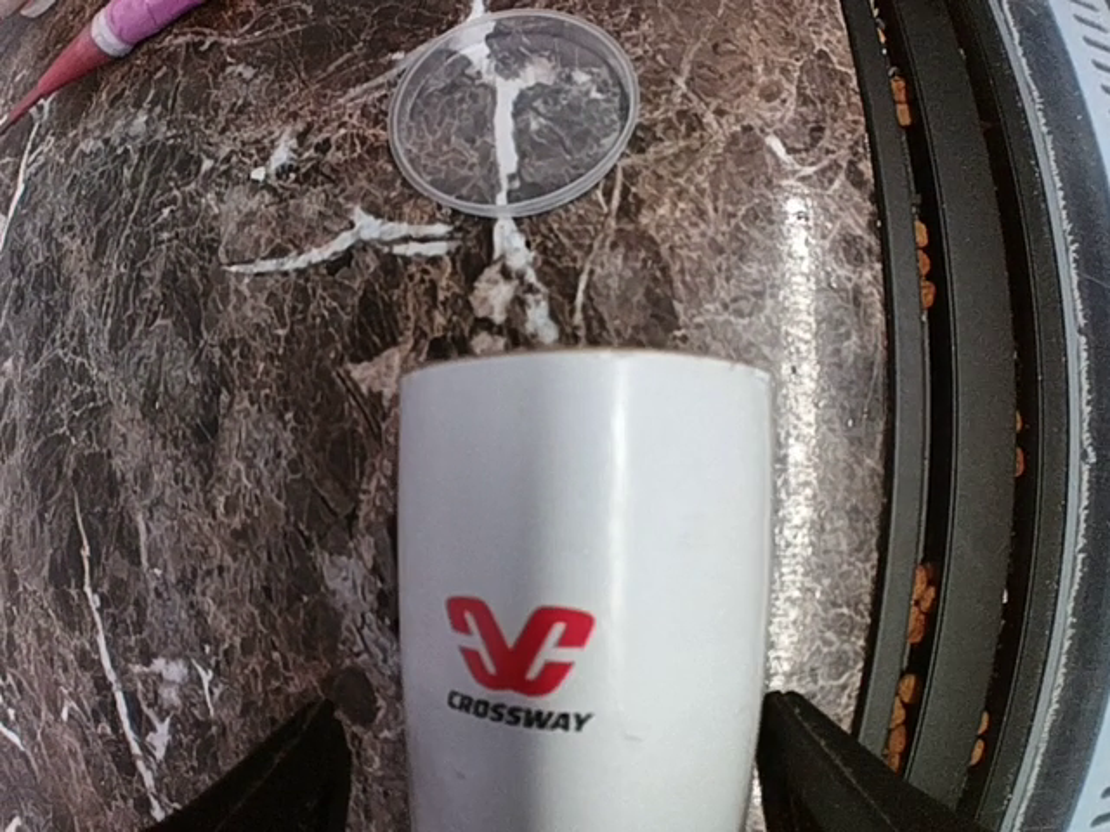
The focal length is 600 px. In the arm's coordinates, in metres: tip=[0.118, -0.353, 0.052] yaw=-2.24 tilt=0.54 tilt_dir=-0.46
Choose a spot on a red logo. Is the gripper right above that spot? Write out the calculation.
Red logo: at (514, 659)
Where the gripper would land: (554, 733)
Error right in the picture ≈ -0.002 m
Error up in the picture ≈ 0.022 m
Picture right, in the arm's axes = (cos(yaw), sin(yaw)) = (cos(-2.24), sin(-2.24)) = (-0.620, -0.784)
Picture up, in the arm's axes = (-sin(yaw), cos(yaw)) = (0.784, -0.620)
Move = error right × picture right + error up × picture up = -0.002 × (-0.620, -0.784) + 0.022 × (0.784, -0.620) = (0.018, -0.012) m
Target = tip + move = (0.118, -0.353) + (0.018, -0.012) = (0.136, -0.365) m
Distance to move = √(0.018² + (-0.012)²) = 0.022 m
Lined up (within 0.02 m)? 0.022 ≥ 0.02, so no
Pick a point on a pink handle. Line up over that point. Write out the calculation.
Pink handle: at (132, 21)
Where the gripper would land: (554, 733)
Error right in the picture ≈ -0.162 m
Error up in the picture ≈ 0.218 m
Picture right, in the arm's axes = (cos(yaw), sin(yaw)) = (cos(-2.24), sin(-2.24)) = (-0.620, -0.784)
Picture up, in the arm's axes = (-sin(yaw), cos(yaw)) = (0.784, -0.620)
Move = error right × picture right + error up × picture up = -0.162 × (-0.620, -0.784) + 0.218 × (0.784, -0.620) = (0.271, -0.008) m
Target = tip + move = (0.118, -0.353) + (0.271, -0.008) = (0.389, -0.361) m
Distance to move = √(0.271² + (-0.008)²) = 0.271 m
Lined up before moving (within 0.02 m)? 0.271 ≥ 0.02, so no
